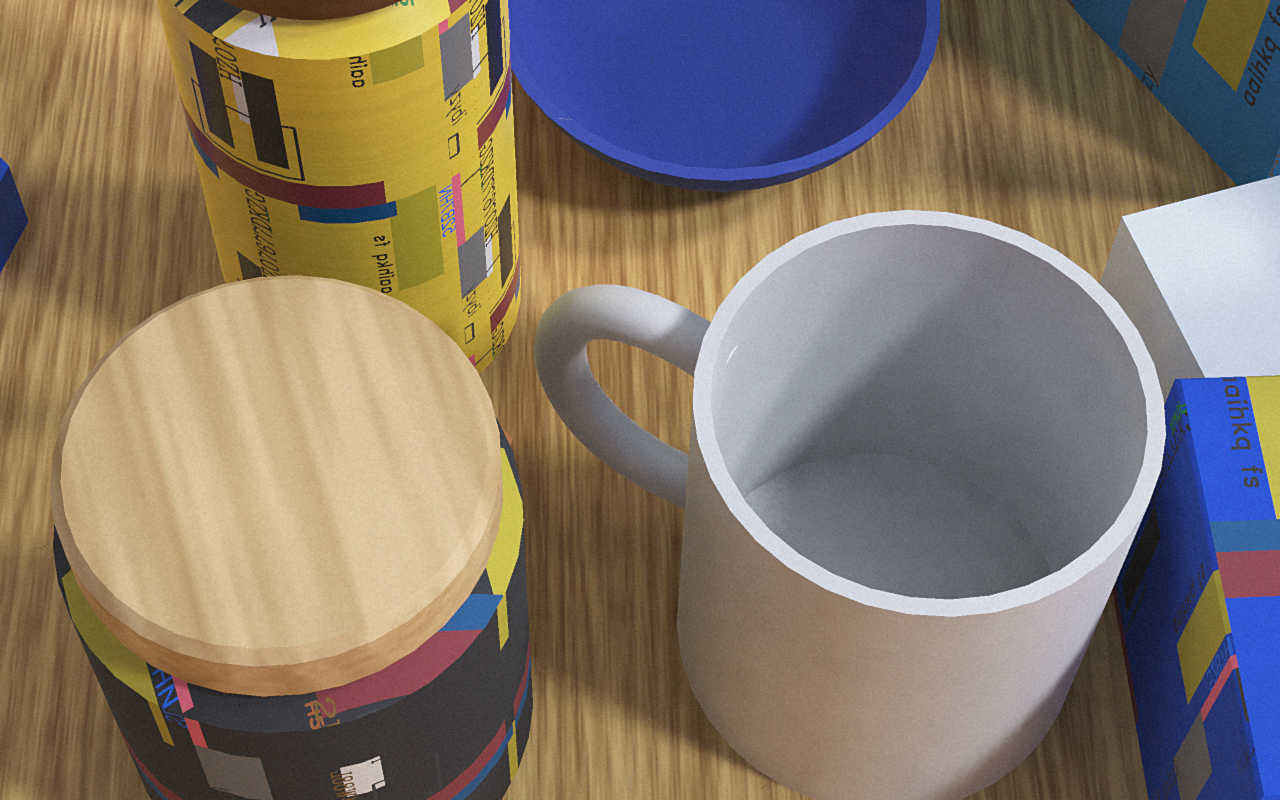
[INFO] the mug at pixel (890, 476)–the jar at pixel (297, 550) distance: 15.9 centimetres.
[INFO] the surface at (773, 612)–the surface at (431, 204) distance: 9.9 centimetres.
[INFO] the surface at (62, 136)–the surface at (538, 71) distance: 10.8 centimetres.
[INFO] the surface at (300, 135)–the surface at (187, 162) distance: 12.7 centimetres.
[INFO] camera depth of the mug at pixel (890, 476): 47.9 centimetres.
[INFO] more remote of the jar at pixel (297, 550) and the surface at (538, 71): The surface at (538, 71).
